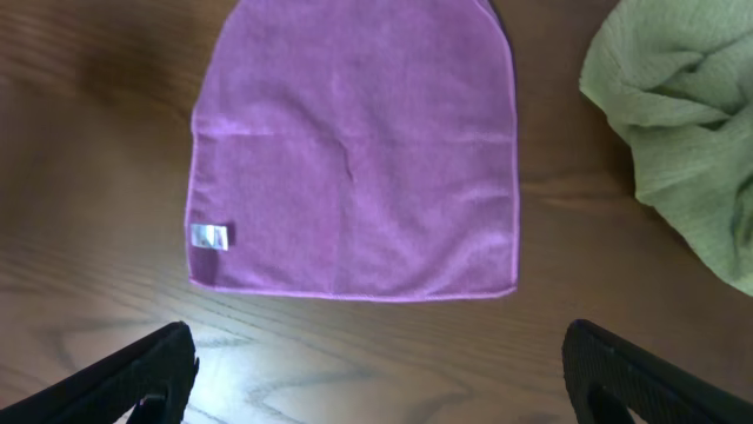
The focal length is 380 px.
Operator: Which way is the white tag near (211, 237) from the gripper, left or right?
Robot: left
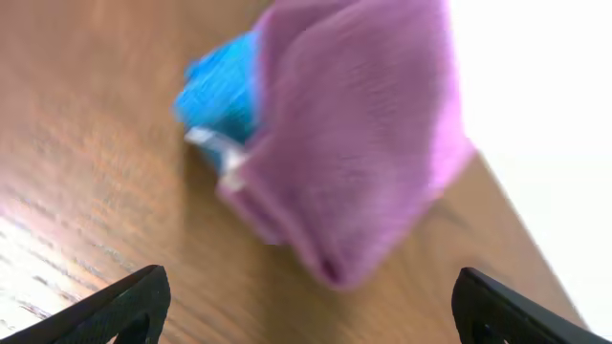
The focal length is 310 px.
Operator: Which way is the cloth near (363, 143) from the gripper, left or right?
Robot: right
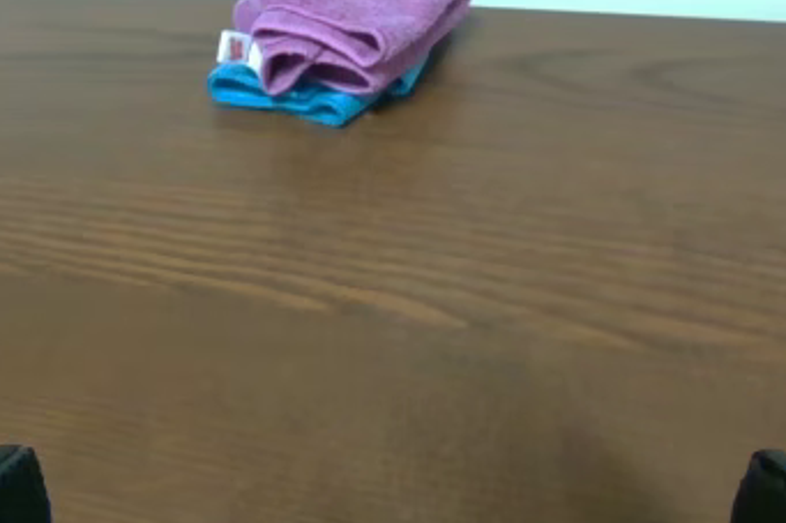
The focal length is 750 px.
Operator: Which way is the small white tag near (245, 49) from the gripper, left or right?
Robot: left
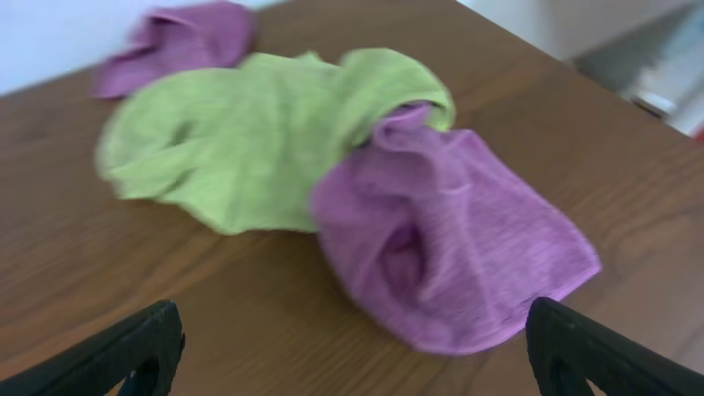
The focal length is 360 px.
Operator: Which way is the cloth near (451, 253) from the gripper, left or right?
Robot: right
